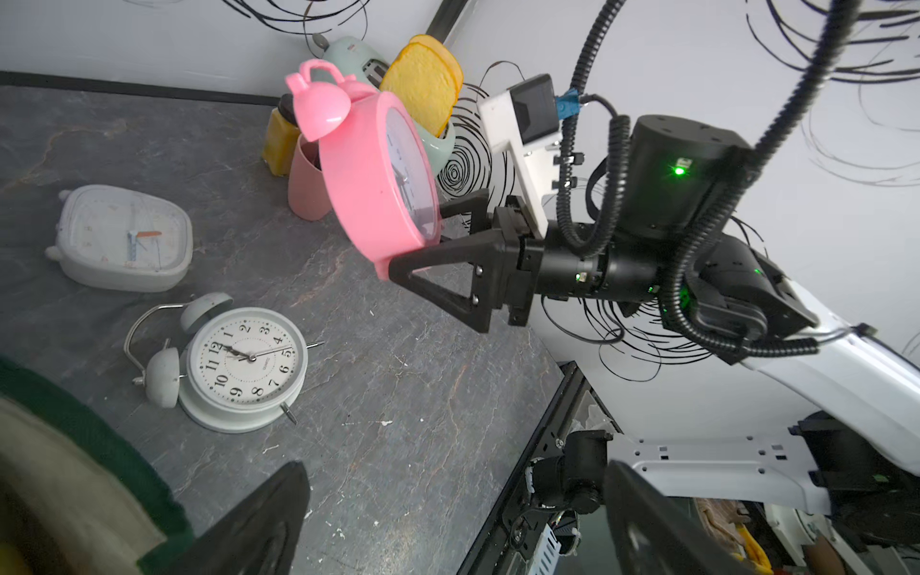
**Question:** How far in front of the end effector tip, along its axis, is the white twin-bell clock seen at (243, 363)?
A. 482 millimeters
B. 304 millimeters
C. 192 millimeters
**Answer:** C. 192 millimeters

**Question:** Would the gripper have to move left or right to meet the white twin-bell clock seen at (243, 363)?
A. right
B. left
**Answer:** B. left

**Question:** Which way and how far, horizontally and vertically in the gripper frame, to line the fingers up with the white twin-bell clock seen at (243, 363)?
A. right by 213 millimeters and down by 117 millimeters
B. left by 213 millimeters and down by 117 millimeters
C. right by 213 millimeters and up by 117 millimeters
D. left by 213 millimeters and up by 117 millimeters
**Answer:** B. left by 213 millimeters and down by 117 millimeters

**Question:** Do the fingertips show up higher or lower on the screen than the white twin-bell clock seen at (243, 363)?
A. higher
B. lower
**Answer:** B. lower

